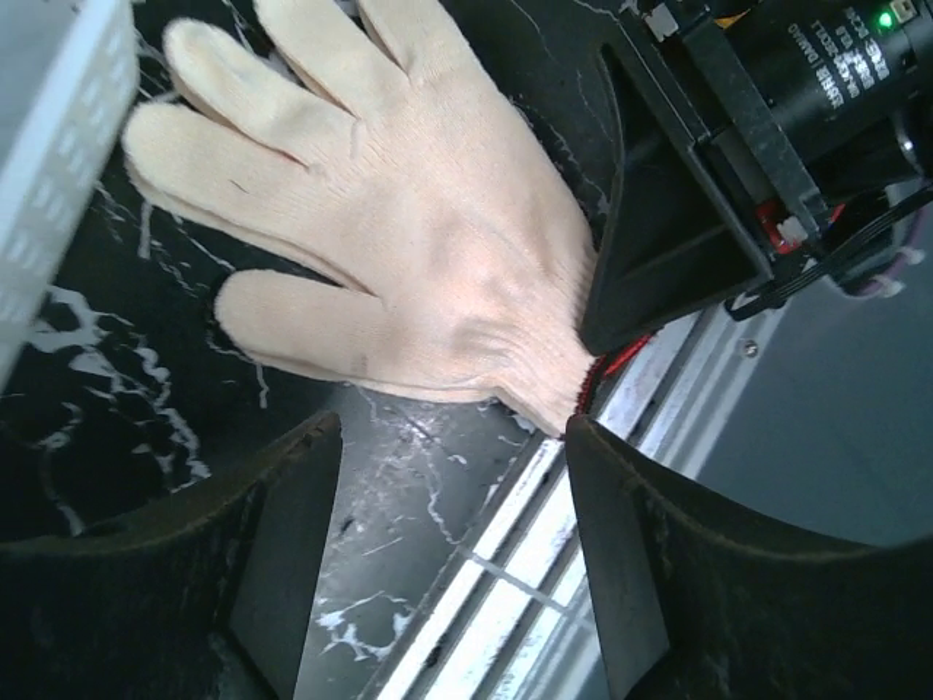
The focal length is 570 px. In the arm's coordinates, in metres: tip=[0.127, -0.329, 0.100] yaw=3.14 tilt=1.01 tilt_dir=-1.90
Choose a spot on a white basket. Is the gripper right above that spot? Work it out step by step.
White basket: pixel (63, 110)
Spot straight below the gripper: (355, 413)
Error right in the picture ~ -0.089 m
Error up in the picture ~ 0.069 m
Picture right, in the arm's axes = (cos(yaw), sin(yaw)) = (cos(3.14), sin(3.14)) = (-1.000, 0.002)
Picture up, in the arm's axes = (-sin(yaw), cos(yaw)) = (-0.002, -1.000)
Move = error right * picture right + error up * picture up = -0.089 * (-1.000, 0.002) + 0.069 * (-0.002, -1.000) = (0.089, -0.069) m
Target = tip + move = (0.127, -0.329) + (0.089, -0.069) = (0.216, -0.398) m
Length of the move = sqrt(0.089**2 + (-0.069)**2) = 0.113 m
Lined up (within 0.02 m)? 0.113 >= 0.02, so no
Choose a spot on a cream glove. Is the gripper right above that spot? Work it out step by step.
Cream glove: pixel (397, 175)
Spot straight below the gripper: (355, 413)
Error right in the picture ~ 0.011 m
Error up in the picture ~ 0.093 m
Picture right, in the arm's axes = (cos(yaw), sin(yaw)) = (cos(3.14), sin(3.14)) = (-1.000, 0.002)
Picture up, in the arm's axes = (-sin(yaw), cos(yaw)) = (-0.002, -1.000)
Move = error right * picture right + error up * picture up = 0.011 * (-1.000, 0.002) + 0.093 * (-0.002, -1.000) = (-0.011, -0.093) m
Target = tip + move = (0.127, -0.329) + (-0.011, -0.093) = (0.116, -0.422) m
Length of the move = sqrt((-0.011)**2 + (-0.093)**2) = 0.094 m
Lined up (within 0.02 m)? 0.094 >= 0.02, so no
